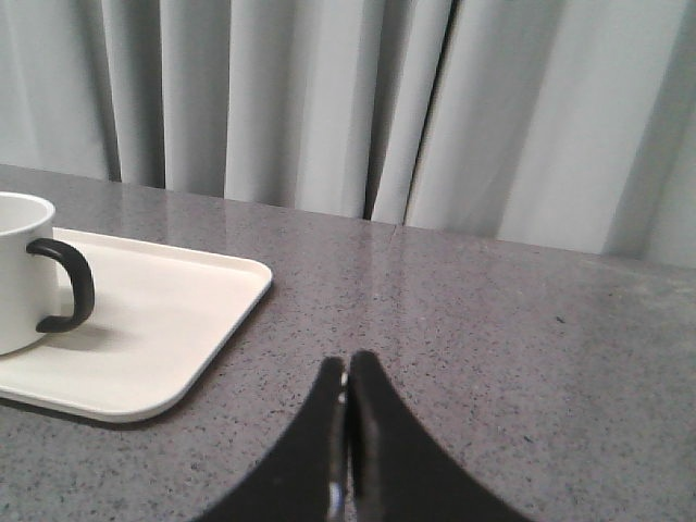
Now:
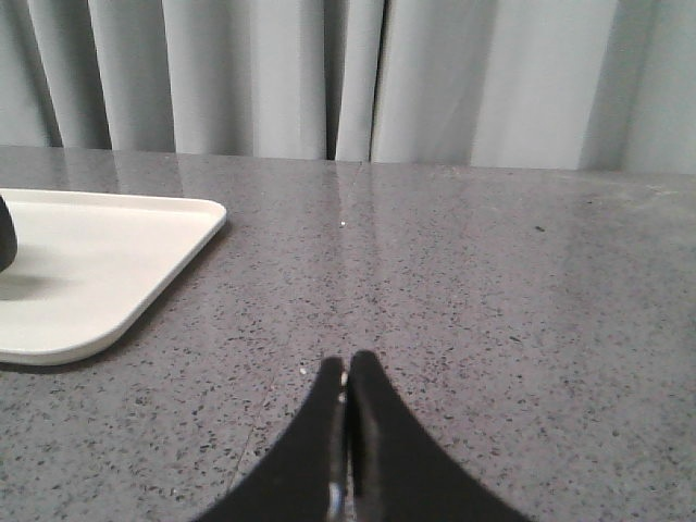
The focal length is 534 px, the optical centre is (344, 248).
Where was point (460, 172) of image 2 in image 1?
[489, 246]
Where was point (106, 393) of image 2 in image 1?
[165, 455]
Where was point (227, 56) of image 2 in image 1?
[282, 115]
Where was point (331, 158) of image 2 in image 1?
[367, 217]
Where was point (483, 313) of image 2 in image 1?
[501, 409]
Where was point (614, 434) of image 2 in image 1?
out of view
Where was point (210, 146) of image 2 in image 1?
[257, 193]
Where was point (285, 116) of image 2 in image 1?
[329, 176]
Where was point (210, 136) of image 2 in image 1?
[257, 186]
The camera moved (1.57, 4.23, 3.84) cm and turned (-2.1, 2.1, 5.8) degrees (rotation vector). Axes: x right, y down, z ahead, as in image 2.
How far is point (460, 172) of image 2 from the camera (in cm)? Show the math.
Match in image 1: (489, 246)
Lens distortion: small
With the camera's turn undone = (489, 246) rotated by (2.1, -2.1, -5.8) degrees = (466, 213)
Parallax in y = 213 - 172 = 41 px
Pixels from centre = 213 - 248 = -35 px
Depth = (focal length · move down - pixels from centre · move ahead) / parallax = (534 · 4.23 - (-35) · 3.84) / 41 = (2258.82 - (-134.4)) / 41 = 2393.22 / 41 = 58.4 cm
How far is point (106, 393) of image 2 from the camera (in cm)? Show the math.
Match in image 1: (165, 455)
Lens distortion: small
With the camera's turn undone = (165, 455) rotated by (2.1, -2.1, -5.8) degrees = (167, 453)
Parallax in x = 167 - 106 = 61 px
Pixels from centre = 167 - 344 = -177 px
Depth = (focal length · move right - pixels from centre · move ahead) / parallax = (534 · 1.57 - (-177) · 3.84) / 61 = (838.38 - (-679.68)) / 61 = 1518.06 / 61 = 24.9 cm
